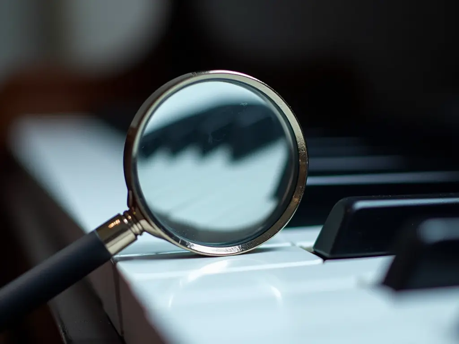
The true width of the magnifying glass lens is 4 cm.
